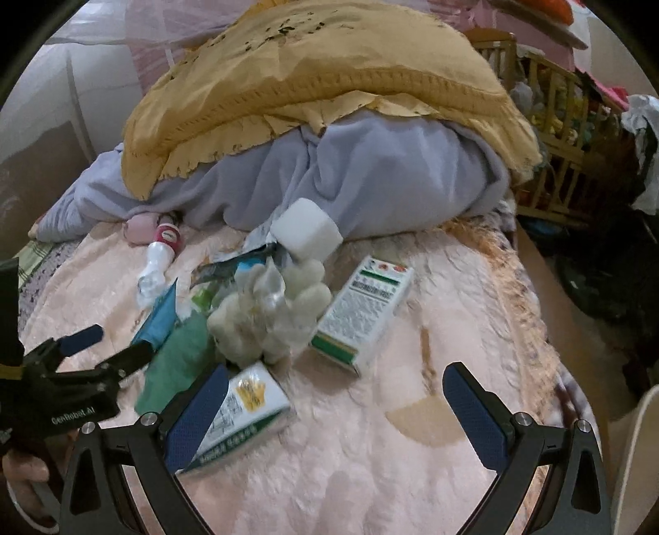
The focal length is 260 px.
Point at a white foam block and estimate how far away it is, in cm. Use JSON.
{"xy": [307, 233], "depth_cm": 17.2}
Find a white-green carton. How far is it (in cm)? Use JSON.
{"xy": [351, 327], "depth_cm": 19.8}
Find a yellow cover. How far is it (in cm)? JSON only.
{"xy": [193, 112], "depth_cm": 24.3}
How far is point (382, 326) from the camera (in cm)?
19.4
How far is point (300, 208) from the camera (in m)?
0.178
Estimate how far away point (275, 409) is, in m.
0.160
